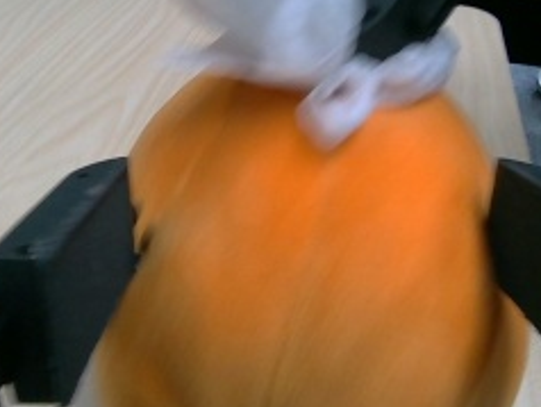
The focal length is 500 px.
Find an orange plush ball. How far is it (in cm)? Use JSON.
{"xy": [314, 314], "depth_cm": 7.9}
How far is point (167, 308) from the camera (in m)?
0.09
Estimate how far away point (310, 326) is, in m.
0.08
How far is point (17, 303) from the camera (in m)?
0.06
